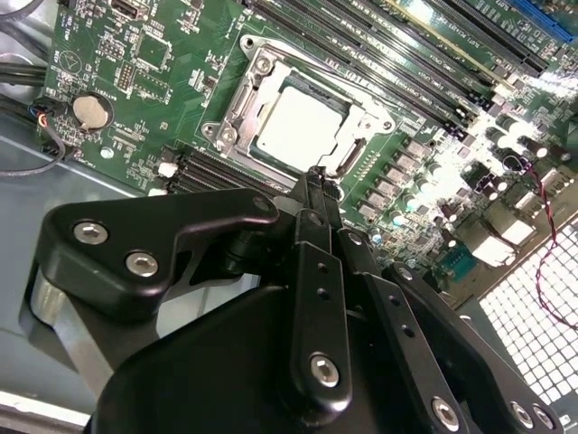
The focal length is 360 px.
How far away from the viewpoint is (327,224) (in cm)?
12.2

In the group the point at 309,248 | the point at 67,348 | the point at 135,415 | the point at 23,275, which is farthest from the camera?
the point at 23,275

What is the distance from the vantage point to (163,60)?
0.656ft

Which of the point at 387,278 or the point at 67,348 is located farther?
the point at 387,278

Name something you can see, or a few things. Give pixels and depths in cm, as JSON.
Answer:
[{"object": "cpu", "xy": [298, 124], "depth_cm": 21.0}]

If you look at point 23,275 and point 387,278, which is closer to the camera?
point 387,278

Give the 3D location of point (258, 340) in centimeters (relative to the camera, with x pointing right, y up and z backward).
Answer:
(-0.6, -2.6, -7.3)

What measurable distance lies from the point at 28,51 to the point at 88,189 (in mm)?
88

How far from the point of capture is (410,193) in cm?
24.1

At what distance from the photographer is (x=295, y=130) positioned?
0.695 feet

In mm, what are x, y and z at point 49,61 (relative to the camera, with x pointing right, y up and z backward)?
(-136, 88, -201)

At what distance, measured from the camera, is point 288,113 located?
0.678 ft

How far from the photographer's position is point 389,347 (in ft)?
0.26

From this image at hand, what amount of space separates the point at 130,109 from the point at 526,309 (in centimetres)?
26.6

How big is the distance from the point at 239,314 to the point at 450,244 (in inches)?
8.37

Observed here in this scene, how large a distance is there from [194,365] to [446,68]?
0.20 m

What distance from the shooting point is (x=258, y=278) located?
11.4 centimetres

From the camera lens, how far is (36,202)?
0.20 meters
